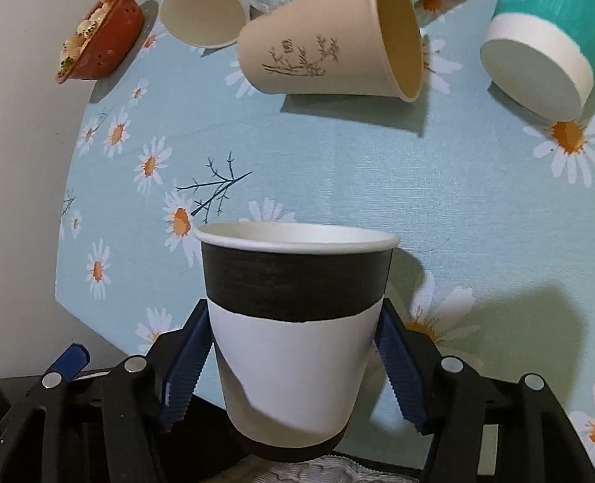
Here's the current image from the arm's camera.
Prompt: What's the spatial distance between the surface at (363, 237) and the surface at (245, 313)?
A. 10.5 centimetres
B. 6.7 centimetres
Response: B. 6.7 centimetres

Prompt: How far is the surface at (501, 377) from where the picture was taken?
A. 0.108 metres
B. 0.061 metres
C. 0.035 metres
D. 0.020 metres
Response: A. 0.108 metres

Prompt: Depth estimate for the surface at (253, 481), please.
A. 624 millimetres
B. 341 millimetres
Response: B. 341 millimetres

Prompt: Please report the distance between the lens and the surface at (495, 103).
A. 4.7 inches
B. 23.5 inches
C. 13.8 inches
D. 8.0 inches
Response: A. 4.7 inches

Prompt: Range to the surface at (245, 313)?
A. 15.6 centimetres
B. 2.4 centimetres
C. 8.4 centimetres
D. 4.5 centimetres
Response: C. 8.4 centimetres

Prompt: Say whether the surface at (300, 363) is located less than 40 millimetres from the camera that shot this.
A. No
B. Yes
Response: A. No

